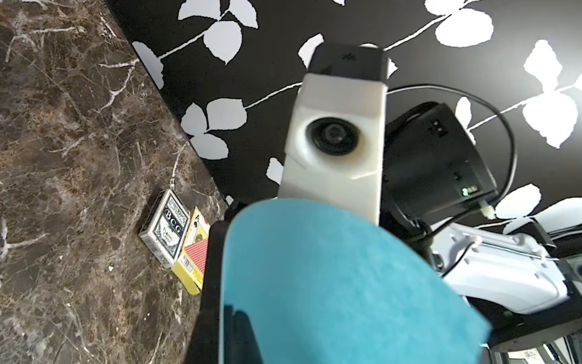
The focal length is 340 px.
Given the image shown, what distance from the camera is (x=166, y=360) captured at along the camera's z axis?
448 mm

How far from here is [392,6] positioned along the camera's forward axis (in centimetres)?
61.5

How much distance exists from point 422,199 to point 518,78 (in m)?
0.592

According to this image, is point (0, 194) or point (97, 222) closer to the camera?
point (0, 194)

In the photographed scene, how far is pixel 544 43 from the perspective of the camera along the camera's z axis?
2.116 ft

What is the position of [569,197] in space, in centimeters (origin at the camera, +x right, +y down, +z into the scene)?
(53.0, 1.8, 79.7)

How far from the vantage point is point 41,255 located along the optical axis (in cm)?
31.9

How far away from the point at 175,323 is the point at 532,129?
70.4 cm

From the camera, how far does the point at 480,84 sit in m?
0.684

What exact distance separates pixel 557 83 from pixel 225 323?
779mm

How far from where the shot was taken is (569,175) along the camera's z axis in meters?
0.772

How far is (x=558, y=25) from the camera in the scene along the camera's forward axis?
62.9 centimetres

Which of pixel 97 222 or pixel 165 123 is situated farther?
pixel 165 123

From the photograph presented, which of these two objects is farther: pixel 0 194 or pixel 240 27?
pixel 240 27

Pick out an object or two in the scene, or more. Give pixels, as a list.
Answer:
- sheet (329, 311)

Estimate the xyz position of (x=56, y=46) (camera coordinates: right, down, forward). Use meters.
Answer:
(-0.321, -0.172, 0.404)

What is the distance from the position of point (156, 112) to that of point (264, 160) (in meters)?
0.278

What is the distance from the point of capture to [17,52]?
13.59 inches
